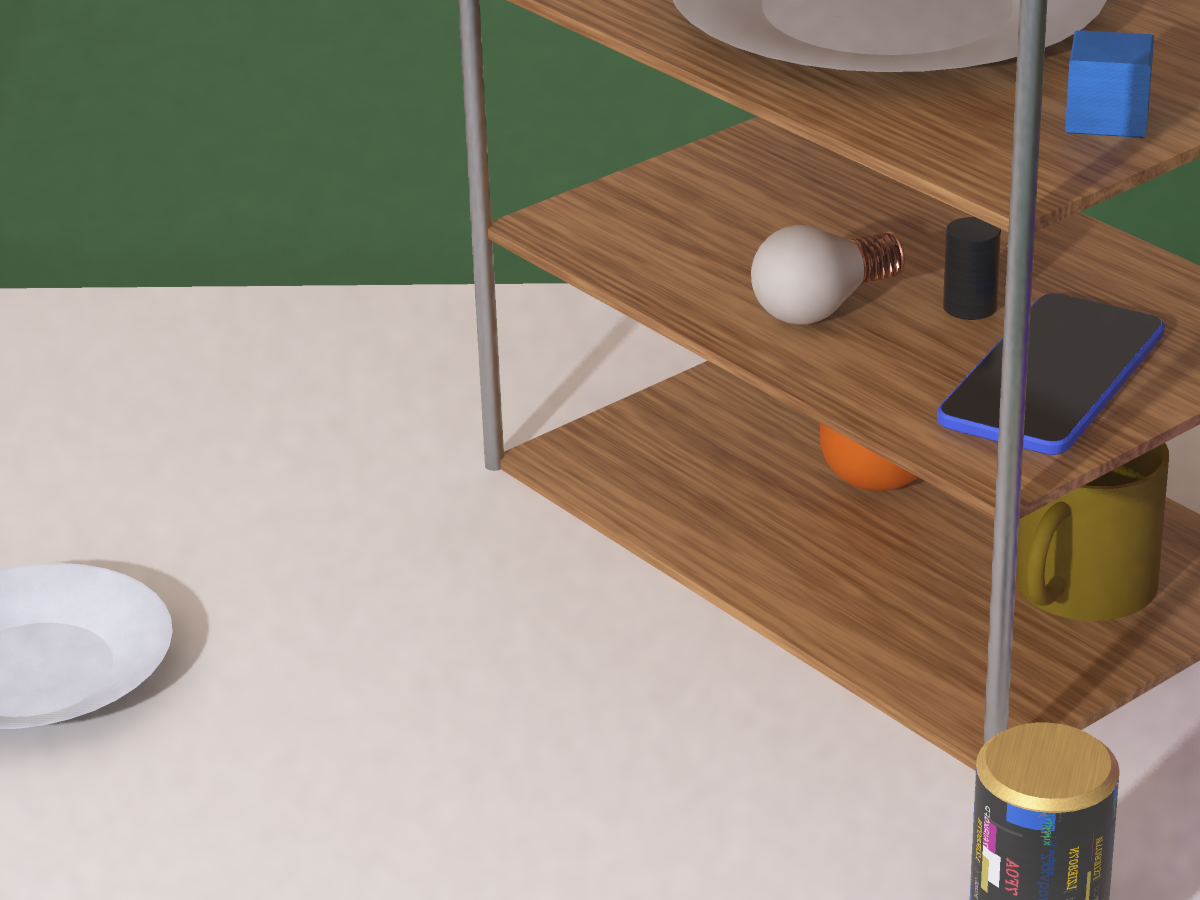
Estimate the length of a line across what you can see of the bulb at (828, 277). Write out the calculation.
Actual size ≈ 4.5 cm
Edges: (828, 232), (828, 315)
Size in pixels = 315 - 232 = 83 px
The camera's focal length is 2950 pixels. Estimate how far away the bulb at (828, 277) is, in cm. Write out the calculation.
Distance from the camera = focal length × actual size / size in pixels = 2950 × 4.5 / 83 = 159.9 cm
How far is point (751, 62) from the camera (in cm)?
154.8
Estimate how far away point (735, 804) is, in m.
1.544
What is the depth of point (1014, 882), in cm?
137.2
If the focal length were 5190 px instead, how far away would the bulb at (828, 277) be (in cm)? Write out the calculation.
Distance from the camera = focal length × actual size / size in pixels = 5190 × 4.5 / 83 = 281.4 cm
